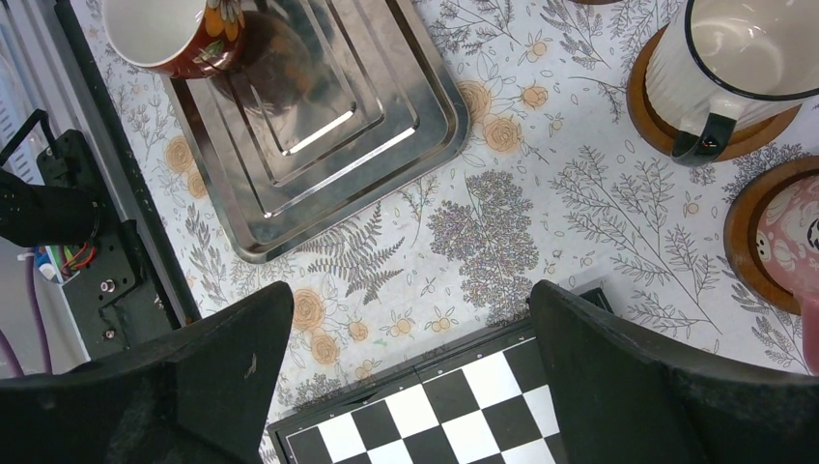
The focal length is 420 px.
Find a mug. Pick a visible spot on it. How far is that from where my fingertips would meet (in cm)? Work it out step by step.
Where the fingertips would meet: pixel (411, 288), depth ≈ 14.9 cm
Mug: pixel (155, 31), depth ≈ 38.7 cm
Ahead = object depth - fingertip depth = 38.7 - 14.9 = 23.8 cm
Right of the fingertips ≈ -24.1 cm
Down from the fingertips ≈ -21.1 cm
Distance = √(ahead² + right² + down²) = √(23.8² + (-24.1)² + (-21.1)²) = 39.9 cm
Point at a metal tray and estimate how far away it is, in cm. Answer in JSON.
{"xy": [333, 116], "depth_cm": 38.7}
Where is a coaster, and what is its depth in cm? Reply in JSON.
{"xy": [748, 139], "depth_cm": 28.6}
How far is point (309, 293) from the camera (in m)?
0.395
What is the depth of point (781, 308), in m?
0.283
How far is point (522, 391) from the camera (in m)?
0.320
